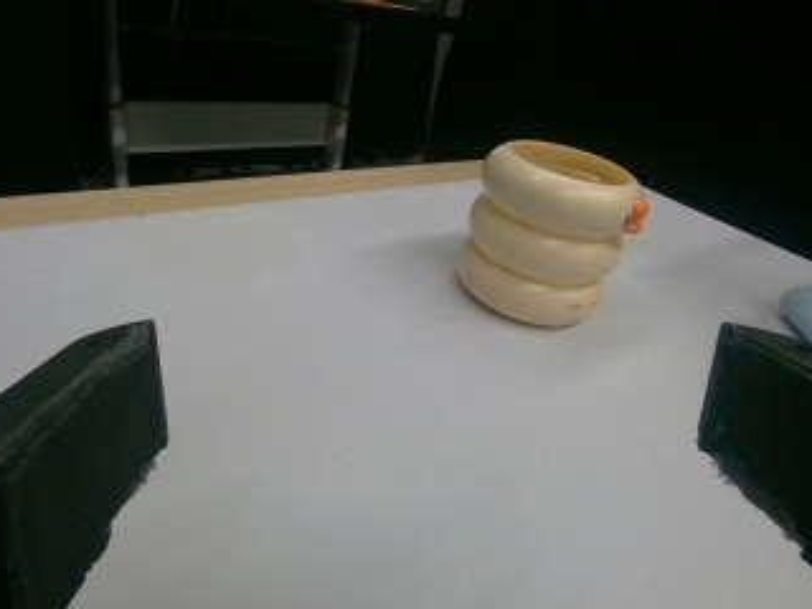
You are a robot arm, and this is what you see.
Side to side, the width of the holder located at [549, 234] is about 9.7 centimeters.
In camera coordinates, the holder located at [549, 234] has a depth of 32.9 centimeters.
